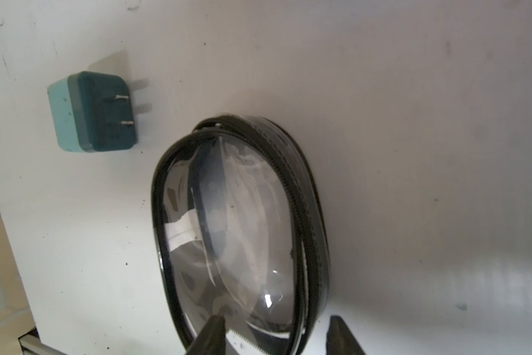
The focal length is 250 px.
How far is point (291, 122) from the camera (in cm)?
10.6
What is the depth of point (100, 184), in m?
0.19
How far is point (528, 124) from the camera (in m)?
0.07
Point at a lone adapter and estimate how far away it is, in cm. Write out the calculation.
Location: (93, 118)
Endpoints: (52, 119), (132, 105)
Apparent size = sqrt((132 - 52)^2 + (119 - 105)^2) = 81 px
Real size ≈ 4.8 cm
Depth = focal length * real size / apparent size = 250 * 4.8 / 81 = 14.8 cm
